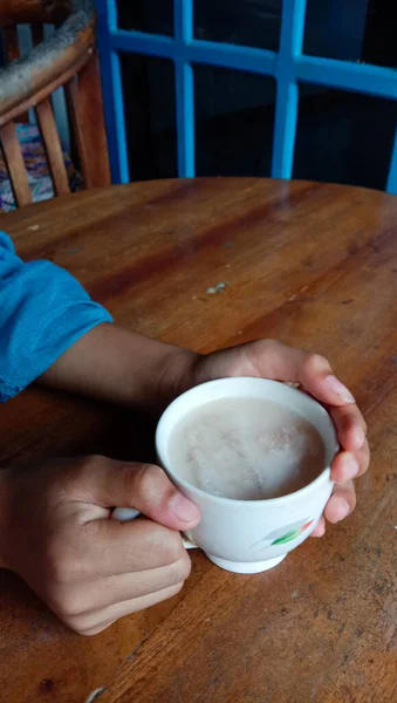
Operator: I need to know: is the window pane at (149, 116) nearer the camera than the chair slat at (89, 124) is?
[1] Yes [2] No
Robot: 2
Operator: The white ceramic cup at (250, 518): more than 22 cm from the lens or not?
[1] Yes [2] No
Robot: 1
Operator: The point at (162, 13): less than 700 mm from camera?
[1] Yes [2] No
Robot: 2
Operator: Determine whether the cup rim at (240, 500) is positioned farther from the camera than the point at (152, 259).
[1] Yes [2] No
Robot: 2
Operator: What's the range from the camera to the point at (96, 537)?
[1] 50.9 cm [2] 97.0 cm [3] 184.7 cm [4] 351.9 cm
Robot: 1
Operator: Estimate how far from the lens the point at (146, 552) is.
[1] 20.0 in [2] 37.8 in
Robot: 1
